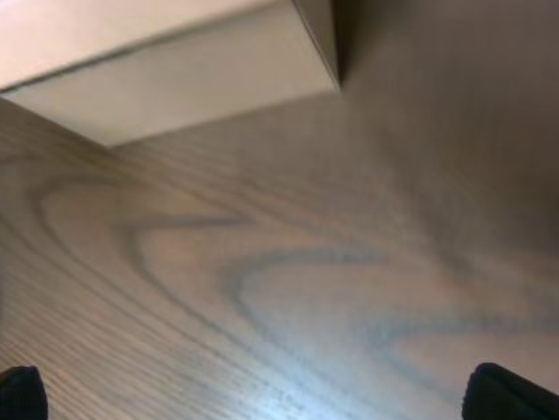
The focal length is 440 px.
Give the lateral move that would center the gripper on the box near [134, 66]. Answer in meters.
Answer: My estimate is 0.07 m to the left.
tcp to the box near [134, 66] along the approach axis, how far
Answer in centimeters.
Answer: Approx. 19 cm.
